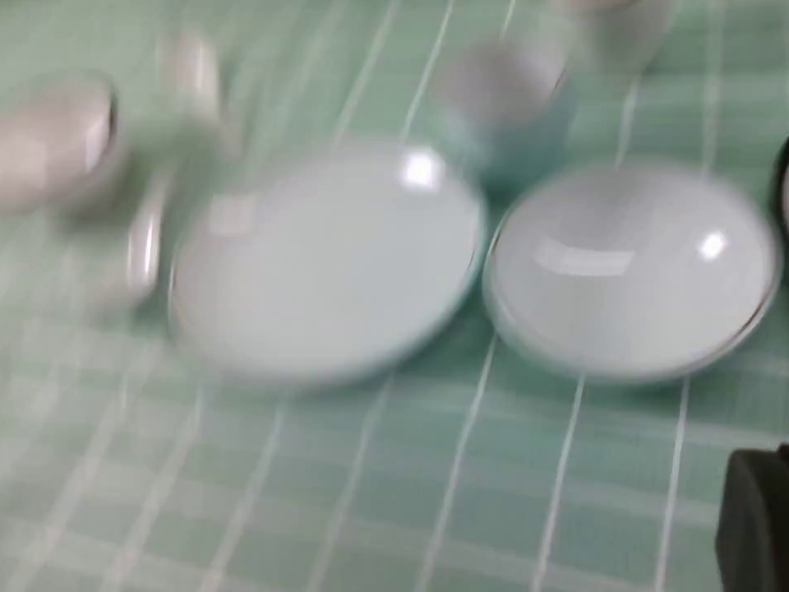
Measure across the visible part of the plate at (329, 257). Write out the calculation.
True span ≈ 18.4 cm
Edge pixels: (178, 332), (484, 206)
Span in the image = √((484 - 178)² + (332 - 206)²) = 331 px
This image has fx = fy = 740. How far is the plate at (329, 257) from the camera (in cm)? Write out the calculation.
Depth = focal length × true span / span in the image = 740 × 18.4 / 331 = 41.1 cm
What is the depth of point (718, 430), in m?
0.335
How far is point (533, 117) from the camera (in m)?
0.395
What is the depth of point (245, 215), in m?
0.471
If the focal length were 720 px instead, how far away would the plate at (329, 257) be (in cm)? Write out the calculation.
Depth = focal length × true span / span in the image = 720 × 18.4 / 331 = 40.0 cm
